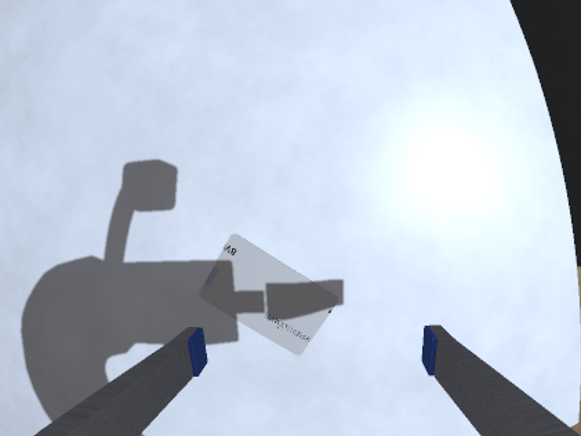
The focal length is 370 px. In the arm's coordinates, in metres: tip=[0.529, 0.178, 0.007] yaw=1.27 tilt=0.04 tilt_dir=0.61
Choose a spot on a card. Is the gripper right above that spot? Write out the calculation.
Card: at (267, 295)
Where the gripper would land: (315, 284)
Error right in the image ~ -0.033 m
Error up in the image ~ -0.007 m
Image right, in the arm's axes = (cos(yaw), sin(yaw)) = (cos(1.27), sin(1.27)) = (0.296, 0.955)
Image up, in the arm's axes = (-sin(yaw), cos(yaw)) = (-0.955, 0.296)
Move = error right * image right + error up * image up = -0.033 * (0.296, 0.955) + (-0.007) * (-0.955, 0.296) = (-0.003, -0.034) m
Goal = tip + move = (0.529, 0.178) + (-0.003, -0.034) = (0.526, 0.144) m
Distance to move = sqrt((-0.003)**2 + (-0.034)**2) = 0.034 m
Lined up (within 0.02 m)? 0.034 >= 0.02, so no
